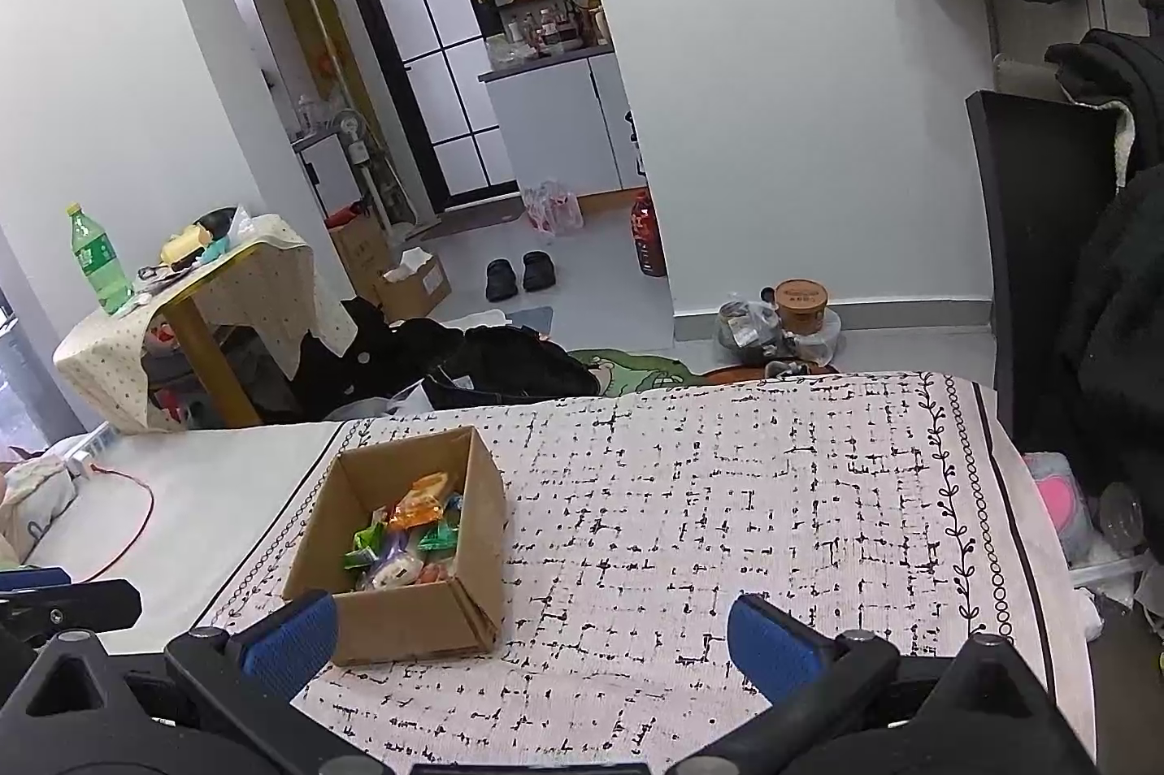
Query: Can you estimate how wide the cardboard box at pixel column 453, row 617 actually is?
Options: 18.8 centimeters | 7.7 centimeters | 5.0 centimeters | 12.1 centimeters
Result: 18.8 centimeters
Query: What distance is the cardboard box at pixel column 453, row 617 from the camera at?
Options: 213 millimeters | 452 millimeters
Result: 452 millimeters
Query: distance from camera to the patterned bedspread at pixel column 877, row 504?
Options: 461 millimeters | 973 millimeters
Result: 461 millimeters
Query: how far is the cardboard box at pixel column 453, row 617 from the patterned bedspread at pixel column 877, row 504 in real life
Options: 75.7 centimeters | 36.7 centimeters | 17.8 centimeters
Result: 36.7 centimeters
